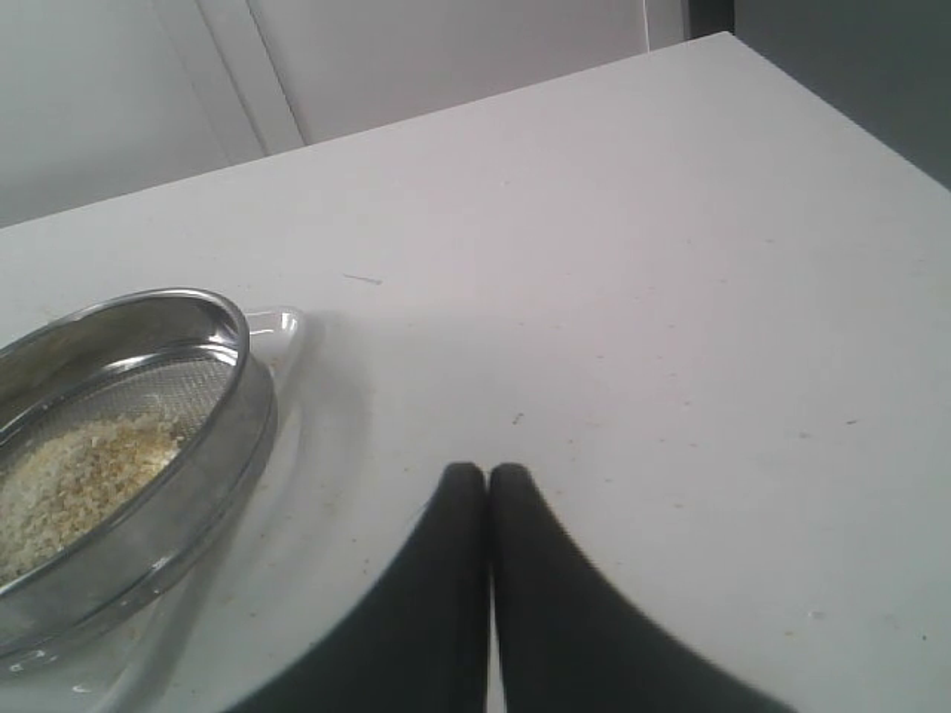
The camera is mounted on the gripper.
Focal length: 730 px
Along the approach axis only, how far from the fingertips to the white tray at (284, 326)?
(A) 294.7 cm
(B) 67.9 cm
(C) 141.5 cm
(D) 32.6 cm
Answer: D
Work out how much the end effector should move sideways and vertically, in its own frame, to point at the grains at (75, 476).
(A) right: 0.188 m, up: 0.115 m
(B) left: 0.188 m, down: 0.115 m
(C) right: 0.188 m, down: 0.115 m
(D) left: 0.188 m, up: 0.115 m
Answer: B
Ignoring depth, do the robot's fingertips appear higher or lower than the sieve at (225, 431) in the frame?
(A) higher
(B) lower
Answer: B
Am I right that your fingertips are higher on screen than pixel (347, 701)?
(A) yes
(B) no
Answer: A
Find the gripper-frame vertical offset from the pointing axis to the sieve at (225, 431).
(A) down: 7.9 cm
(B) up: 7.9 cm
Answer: A
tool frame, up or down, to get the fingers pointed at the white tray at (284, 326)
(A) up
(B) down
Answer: B
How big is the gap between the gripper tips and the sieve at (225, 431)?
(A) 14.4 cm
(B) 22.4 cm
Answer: B
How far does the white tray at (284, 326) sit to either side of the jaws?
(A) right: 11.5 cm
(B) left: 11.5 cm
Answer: B
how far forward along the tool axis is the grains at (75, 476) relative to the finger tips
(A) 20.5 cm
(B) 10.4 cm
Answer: A
